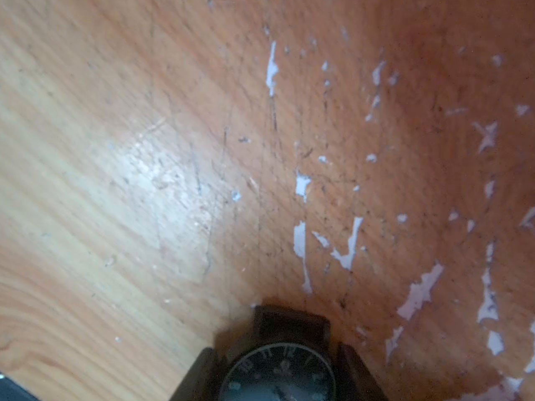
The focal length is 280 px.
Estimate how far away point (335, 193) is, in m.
0.087
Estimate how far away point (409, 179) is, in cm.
8.5
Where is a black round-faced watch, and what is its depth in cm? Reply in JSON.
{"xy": [258, 395], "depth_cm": 8.2}
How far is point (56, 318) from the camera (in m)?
0.099
